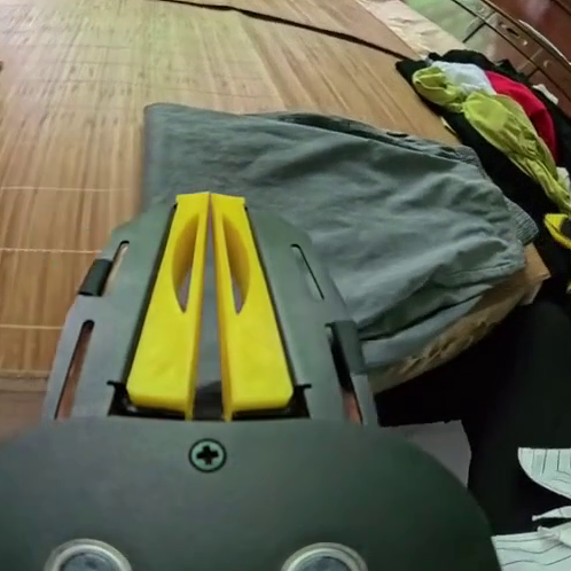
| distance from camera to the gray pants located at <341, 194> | 0.426 m. |
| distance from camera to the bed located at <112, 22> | 0.445 m. |
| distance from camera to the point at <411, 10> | 1.346 m. |
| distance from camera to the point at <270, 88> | 0.524 m. |
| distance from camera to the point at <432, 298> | 0.407 m. |
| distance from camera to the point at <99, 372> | 0.063 m. |
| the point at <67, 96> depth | 0.328 m. |
